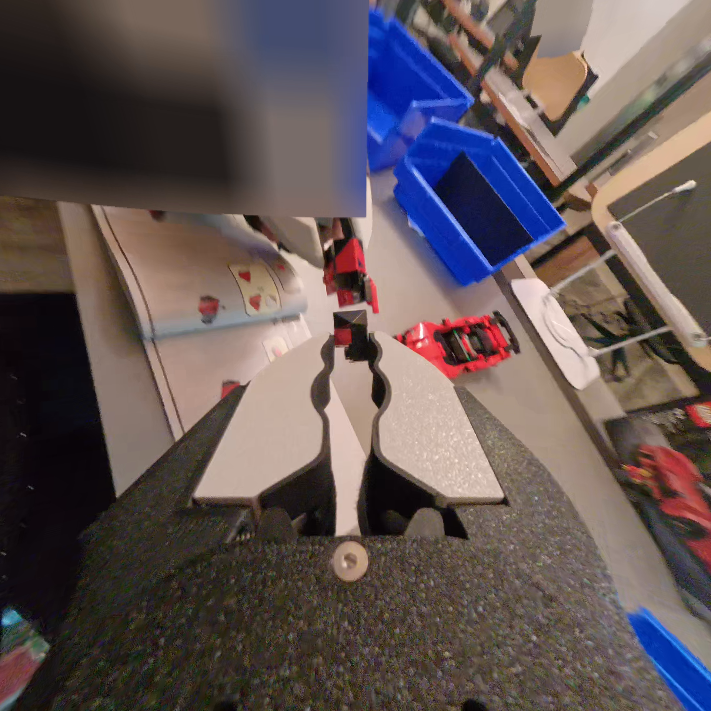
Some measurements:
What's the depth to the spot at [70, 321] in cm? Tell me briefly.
Maybe 28.7 centimetres.
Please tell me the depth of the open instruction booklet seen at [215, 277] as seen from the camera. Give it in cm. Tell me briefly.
Approximately 22.5 centimetres.
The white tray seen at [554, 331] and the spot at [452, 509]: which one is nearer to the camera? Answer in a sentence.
The closer one is the spot at [452, 509].
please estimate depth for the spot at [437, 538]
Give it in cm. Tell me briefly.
Maybe 5.4 centimetres.
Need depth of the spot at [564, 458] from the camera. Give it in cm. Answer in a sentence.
I'd say 40.6 centimetres.
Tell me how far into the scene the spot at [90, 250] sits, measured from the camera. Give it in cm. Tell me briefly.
Somewhere near 21.2 centimetres.
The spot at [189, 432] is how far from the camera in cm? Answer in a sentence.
The camera is 7.8 centimetres from the spot at [189, 432].
